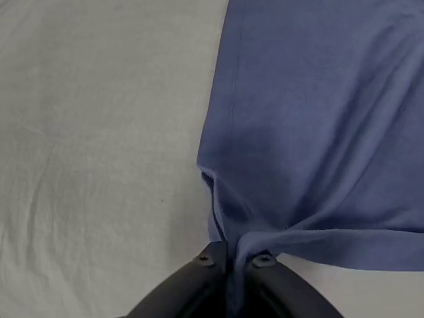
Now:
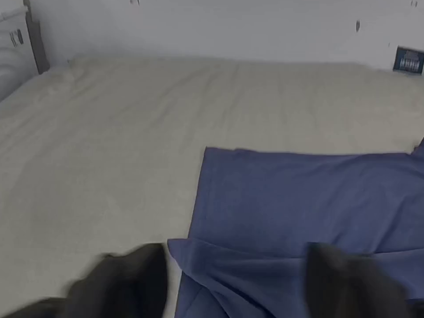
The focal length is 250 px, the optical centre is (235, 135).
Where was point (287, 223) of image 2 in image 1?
[335, 8]
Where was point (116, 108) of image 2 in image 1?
out of view
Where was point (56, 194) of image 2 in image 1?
[70, 4]
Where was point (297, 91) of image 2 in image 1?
out of view
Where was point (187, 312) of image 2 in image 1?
[228, 65]
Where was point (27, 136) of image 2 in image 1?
out of view
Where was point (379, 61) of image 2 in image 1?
out of view
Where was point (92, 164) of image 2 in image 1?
out of view
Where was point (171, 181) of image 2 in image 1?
out of view
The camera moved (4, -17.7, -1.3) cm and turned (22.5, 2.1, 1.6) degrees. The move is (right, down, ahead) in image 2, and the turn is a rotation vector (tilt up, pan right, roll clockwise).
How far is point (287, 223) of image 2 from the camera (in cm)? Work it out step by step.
In image 1: (335, 8)
Lens distortion: too large to triangulate
Depth ≈ 34.3 cm
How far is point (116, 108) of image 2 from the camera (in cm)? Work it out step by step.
In image 1: out of view, so can't triangulate
Depth ≈ 62.3 cm
